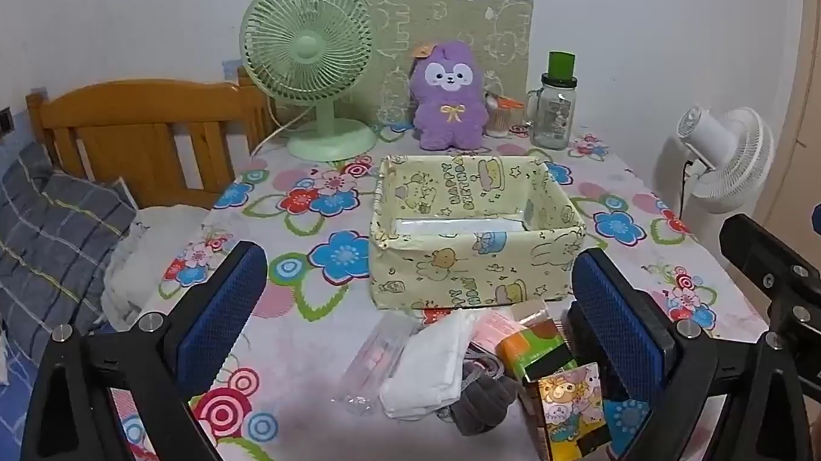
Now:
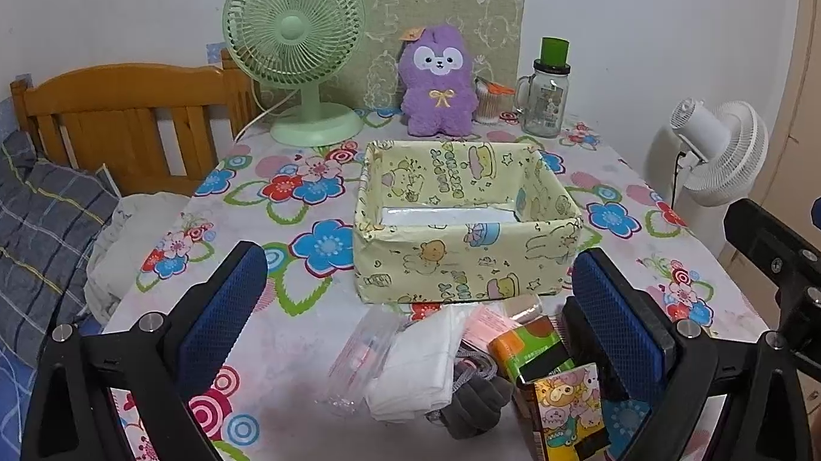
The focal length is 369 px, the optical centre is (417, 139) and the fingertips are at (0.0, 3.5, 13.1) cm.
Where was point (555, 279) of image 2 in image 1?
[561, 285]
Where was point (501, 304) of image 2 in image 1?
[509, 309]
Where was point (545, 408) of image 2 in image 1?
[549, 404]
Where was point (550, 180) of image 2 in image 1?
[555, 191]
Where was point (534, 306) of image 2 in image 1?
[541, 310]
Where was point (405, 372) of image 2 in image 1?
[417, 371]
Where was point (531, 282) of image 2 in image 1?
[538, 288]
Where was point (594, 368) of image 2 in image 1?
[595, 367]
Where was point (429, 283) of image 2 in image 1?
[440, 289]
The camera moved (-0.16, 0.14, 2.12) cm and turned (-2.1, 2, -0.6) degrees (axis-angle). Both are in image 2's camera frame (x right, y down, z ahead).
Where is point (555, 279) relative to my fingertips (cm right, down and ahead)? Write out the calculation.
Same point in image 1: (561, 285)
Lens distortion: too large to triangulate
Estimated depth ≈ 31.8 cm
Right of the camera ≈ 13.3 cm
Down from the camera ≈ 13.4 cm
Offset = (right, down, depth) − fingertips = (13.3, 13.4, 31.8) − (0.0, 3.5, 13.1) = (13.3, 9.9, 18.7) cm
Between the fingers? no
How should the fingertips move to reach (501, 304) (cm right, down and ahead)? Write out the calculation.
Same point in image 1: (509, 309)
Lens distortion: too large to triangulate
Estimated depth ≈ 30.5 cm
Right of the camera ≈ 7.7 cm
Down from the camera ≈ 15.0 cm
Offset = (right, down, depth) − fingertips = (7.7, 15.0, 30.5) − (0.0, 3.5, 13.1) = (7.7, 11.5, 17.4) cm
Between the fingers? no
